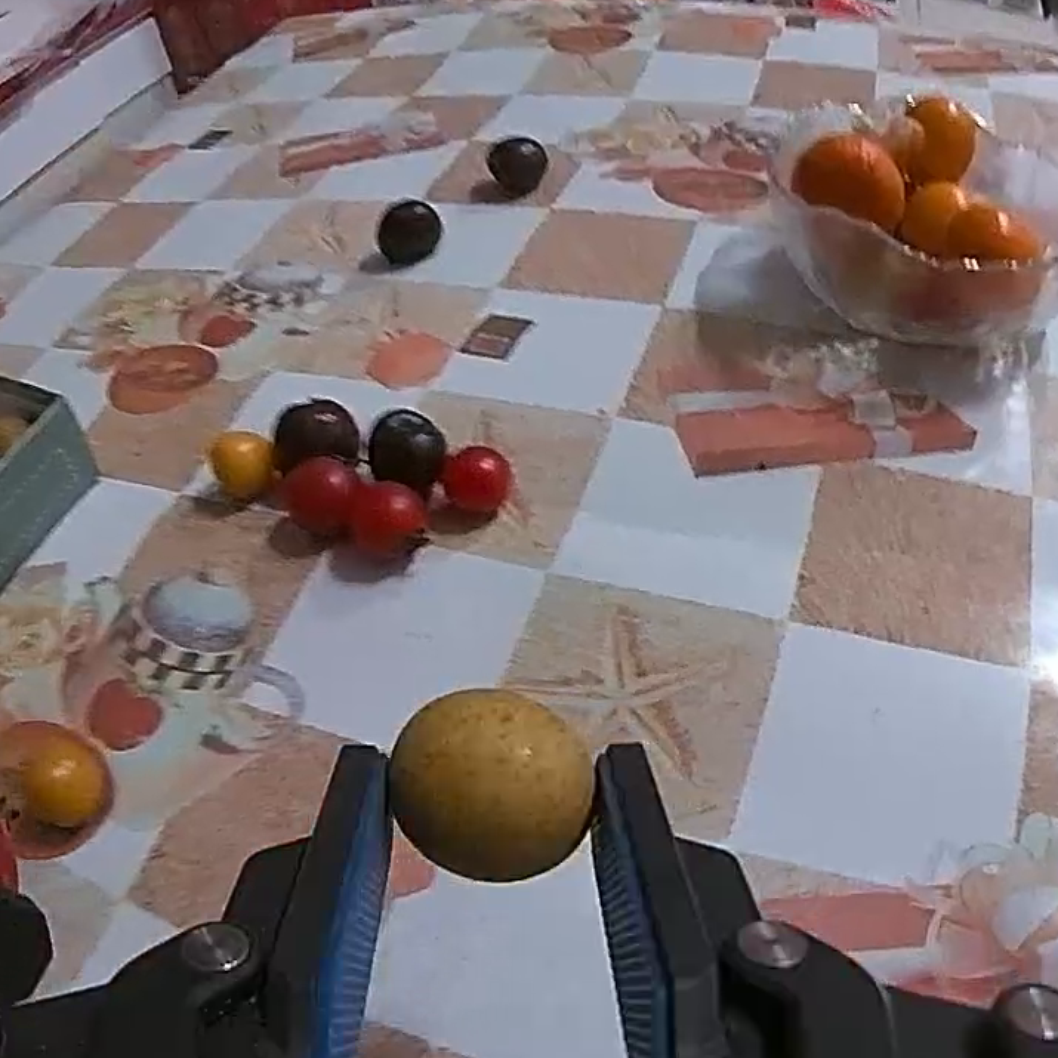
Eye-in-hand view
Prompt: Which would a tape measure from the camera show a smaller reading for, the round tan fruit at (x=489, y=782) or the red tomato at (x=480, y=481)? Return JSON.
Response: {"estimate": "the round tan fruit"}

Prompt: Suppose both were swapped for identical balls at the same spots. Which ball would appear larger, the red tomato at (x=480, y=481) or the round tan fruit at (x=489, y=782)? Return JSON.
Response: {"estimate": "the round tan fruit"}

